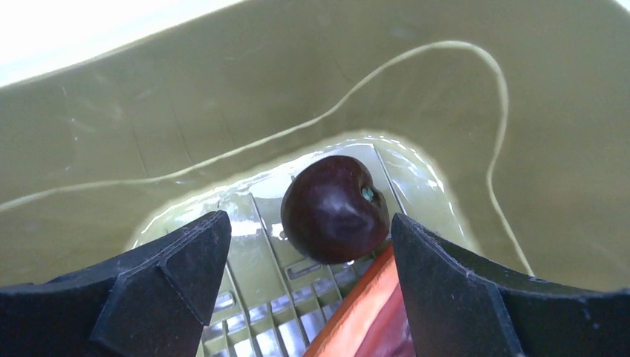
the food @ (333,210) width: 2.3 in.
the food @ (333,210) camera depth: 6.7 in.
